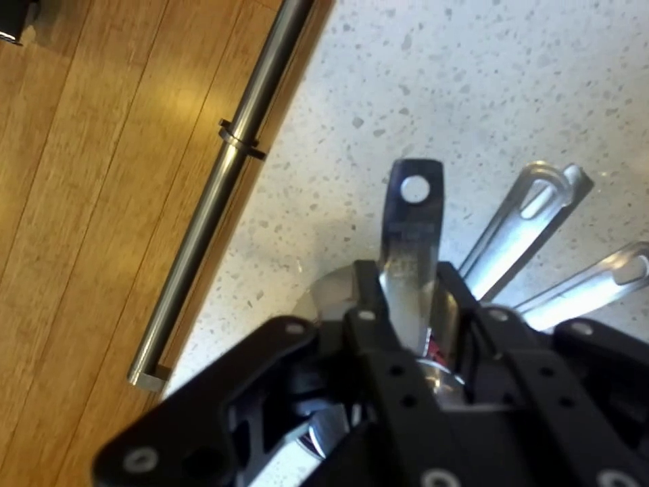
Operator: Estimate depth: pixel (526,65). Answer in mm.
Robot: That's 218 mm.
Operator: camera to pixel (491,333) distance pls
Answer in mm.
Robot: It's about 122 mm away.
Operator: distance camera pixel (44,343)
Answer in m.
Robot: Depth: 1.215 m.
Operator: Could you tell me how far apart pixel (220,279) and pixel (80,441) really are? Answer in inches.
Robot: My estimate is 52.4 in.
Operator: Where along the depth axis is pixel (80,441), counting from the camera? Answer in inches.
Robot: Around 51.3 in.
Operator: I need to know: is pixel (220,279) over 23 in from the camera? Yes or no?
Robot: no
